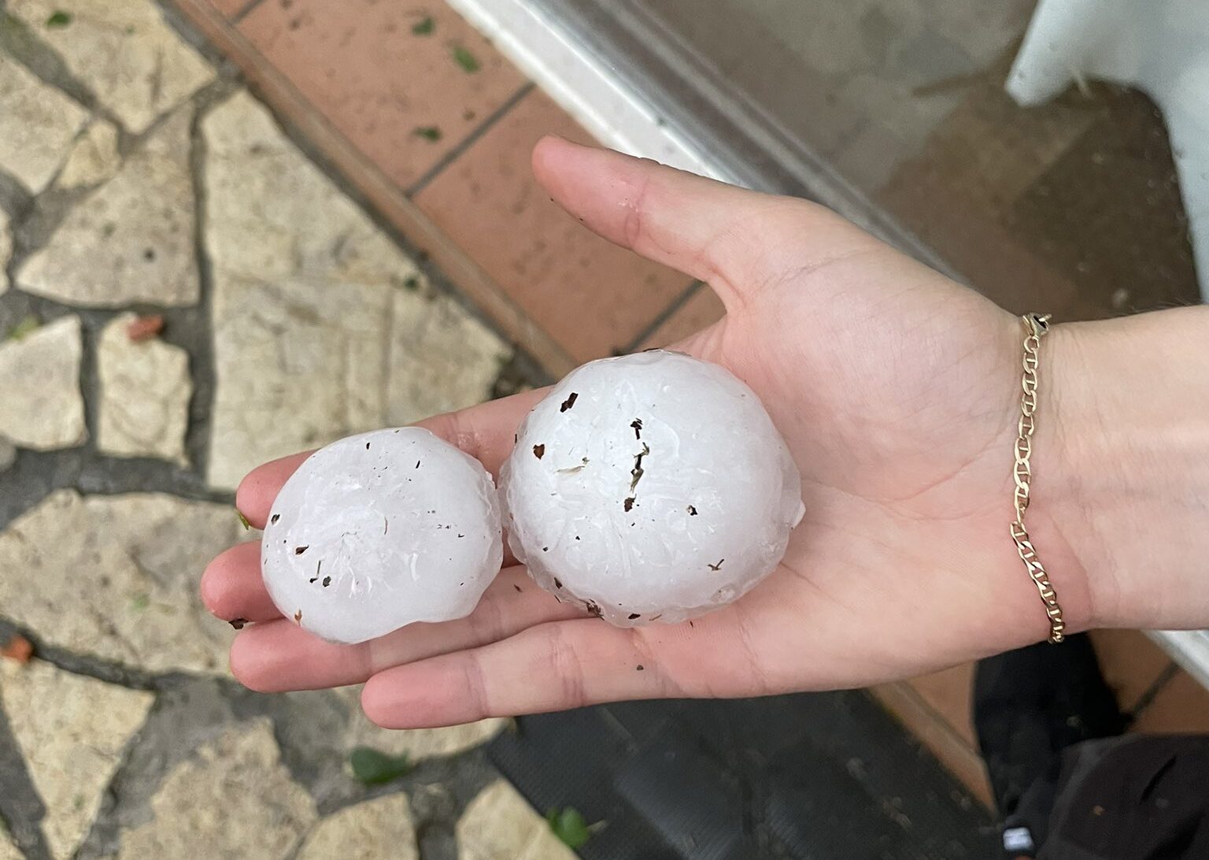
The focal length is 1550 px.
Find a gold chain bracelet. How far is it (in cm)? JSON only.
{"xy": [1024, 471], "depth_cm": 28.2}
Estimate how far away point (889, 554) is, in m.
0.29
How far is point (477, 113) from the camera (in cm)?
39.6
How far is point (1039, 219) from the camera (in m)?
0.36
